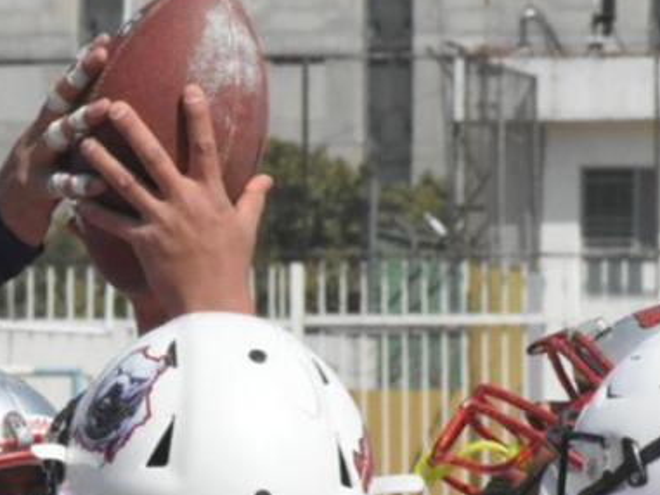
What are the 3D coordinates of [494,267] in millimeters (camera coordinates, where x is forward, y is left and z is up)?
(36759, -1120, -136)

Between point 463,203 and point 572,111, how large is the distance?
2.11m

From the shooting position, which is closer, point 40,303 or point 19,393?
point 19,393

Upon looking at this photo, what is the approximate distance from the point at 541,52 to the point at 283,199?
11.1m

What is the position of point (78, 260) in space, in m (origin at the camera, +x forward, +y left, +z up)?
(58.93, 2.75, -0.14)

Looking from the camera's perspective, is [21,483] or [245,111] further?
[21,483]

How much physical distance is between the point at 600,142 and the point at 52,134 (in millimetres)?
50514

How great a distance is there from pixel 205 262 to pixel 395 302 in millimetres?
26833

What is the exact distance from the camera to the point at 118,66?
26.9 feet

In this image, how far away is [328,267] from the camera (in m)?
41.2

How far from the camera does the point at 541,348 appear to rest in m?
9.13

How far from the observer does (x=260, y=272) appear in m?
39.8

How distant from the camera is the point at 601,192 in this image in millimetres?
59452

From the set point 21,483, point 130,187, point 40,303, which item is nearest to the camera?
point 130,187

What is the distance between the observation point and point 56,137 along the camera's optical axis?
8.25 metres

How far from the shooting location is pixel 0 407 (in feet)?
37.2

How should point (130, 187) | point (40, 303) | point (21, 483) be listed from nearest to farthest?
point (130, 187)
point (21, 483)
point (40, 303)

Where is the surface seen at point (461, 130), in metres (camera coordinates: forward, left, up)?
(57.99, -1.41, 1.26)

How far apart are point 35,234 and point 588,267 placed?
4274cm

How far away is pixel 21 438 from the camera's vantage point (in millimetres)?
10460

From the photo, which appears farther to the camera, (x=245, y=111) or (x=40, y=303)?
(x=40, y=303)

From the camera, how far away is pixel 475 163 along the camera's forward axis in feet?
202

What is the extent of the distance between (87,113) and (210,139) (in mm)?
254
